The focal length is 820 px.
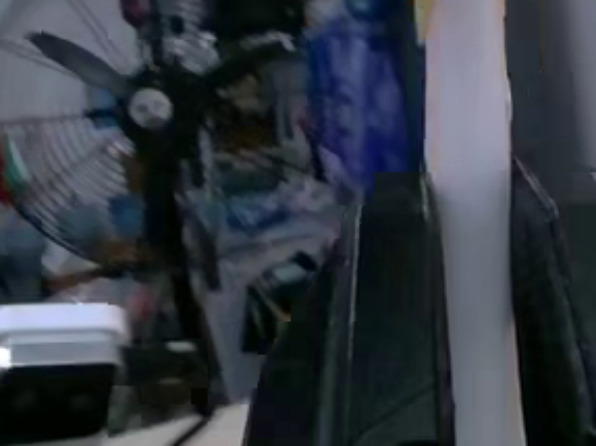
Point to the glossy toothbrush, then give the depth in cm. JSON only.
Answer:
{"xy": [468, 59], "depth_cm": 8.4}

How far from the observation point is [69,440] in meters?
0.314

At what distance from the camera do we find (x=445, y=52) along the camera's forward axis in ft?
0.277

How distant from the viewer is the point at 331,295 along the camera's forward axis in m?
0.073

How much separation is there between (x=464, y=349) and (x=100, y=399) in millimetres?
246

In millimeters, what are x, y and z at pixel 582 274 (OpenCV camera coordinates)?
(24, 4, 66)

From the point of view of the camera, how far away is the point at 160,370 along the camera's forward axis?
0.340m

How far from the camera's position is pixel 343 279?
7.4 cm

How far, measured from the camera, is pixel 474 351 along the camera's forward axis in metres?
0.082

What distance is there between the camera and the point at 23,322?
30.9 centimetres

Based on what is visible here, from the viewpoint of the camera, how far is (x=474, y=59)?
0.084 meters

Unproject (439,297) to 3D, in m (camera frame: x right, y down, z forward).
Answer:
(0.012, 0.006, 0.068)
